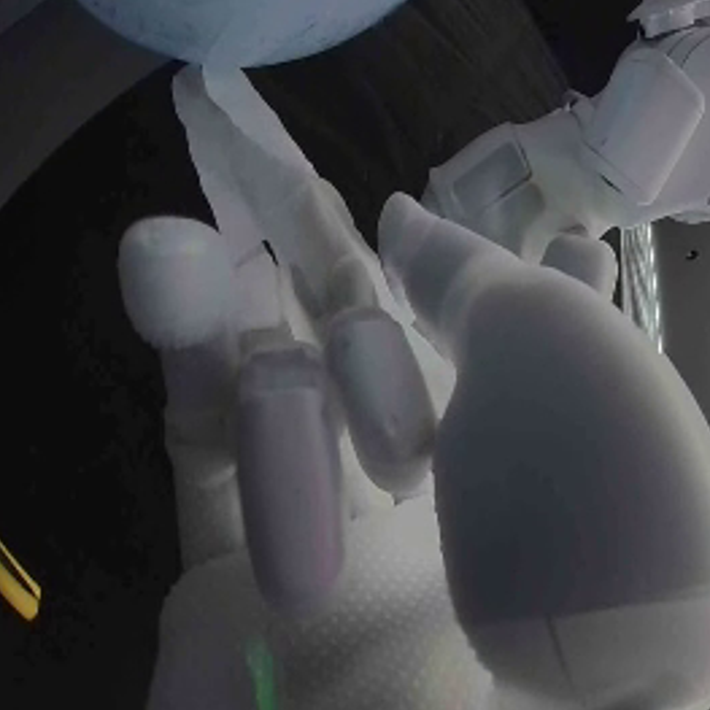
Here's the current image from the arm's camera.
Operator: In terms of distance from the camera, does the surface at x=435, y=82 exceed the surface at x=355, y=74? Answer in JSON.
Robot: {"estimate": true}
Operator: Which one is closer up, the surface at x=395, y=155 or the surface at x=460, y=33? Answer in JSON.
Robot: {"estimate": "surface at x=395, y=155"}
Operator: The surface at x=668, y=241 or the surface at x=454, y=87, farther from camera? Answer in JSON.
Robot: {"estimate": "surface at x=668, y=241"}
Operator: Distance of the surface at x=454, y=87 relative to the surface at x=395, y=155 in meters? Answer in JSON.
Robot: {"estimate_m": 0.450}
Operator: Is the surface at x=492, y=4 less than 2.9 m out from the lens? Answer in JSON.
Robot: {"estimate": true}
